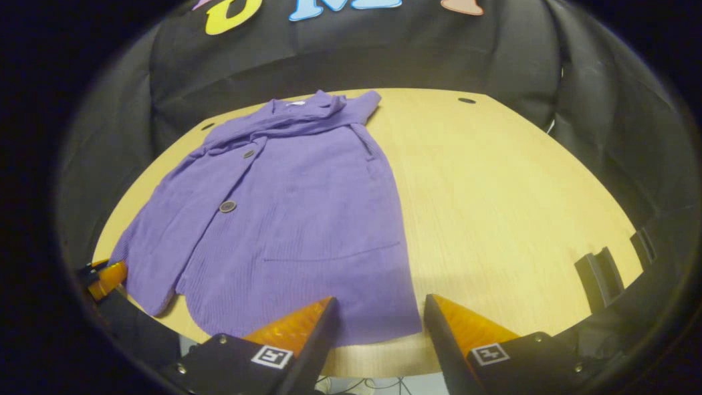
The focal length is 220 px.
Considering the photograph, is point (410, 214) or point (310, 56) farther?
point (310, 56)

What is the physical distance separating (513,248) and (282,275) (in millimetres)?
199

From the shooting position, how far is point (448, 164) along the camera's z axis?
0.832ft

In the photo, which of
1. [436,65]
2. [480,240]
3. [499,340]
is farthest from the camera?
[436,65]

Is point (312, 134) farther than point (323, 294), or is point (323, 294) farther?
point (312, 134)

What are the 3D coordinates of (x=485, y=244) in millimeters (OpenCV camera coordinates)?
(116, 46, 156)

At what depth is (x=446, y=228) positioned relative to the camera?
0.578 feet

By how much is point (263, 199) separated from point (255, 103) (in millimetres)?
662

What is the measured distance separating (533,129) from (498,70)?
1.195ft

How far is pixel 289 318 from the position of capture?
0.102m

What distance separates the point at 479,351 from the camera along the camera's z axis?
52 millimetres

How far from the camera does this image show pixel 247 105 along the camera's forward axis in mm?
682

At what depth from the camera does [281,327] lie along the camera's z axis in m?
0.092

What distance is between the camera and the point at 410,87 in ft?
2.032

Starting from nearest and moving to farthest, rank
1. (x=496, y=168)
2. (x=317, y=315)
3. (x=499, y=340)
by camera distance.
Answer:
(x=499, y=340) → (x=317, y=315) → (x=496, y=168)

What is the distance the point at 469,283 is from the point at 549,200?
0.178 metres

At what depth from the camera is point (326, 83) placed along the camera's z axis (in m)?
0.625

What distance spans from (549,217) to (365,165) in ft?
0.761

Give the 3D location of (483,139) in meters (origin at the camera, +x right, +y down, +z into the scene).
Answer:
(0.222, -0.118, 0.304)

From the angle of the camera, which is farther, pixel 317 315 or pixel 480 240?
pixel 480 240

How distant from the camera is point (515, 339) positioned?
0.051m

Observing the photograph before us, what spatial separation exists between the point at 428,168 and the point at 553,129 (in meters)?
0.687

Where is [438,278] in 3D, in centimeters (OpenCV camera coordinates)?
(6.5, 6.9, 14.1)
